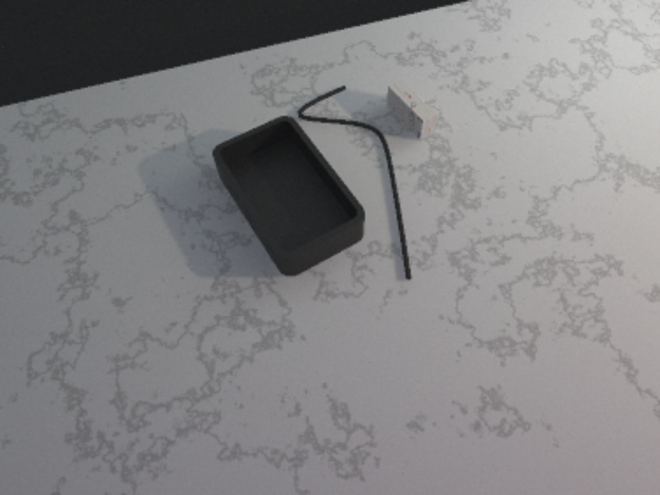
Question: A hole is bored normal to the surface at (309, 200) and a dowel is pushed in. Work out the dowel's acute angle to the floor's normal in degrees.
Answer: 0°

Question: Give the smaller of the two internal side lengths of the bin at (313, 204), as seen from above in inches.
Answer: 4.0 inches

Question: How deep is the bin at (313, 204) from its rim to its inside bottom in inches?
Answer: 1.4 inches

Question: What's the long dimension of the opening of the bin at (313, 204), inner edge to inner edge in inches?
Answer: 7.0 inches

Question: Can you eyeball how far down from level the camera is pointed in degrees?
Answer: 59°

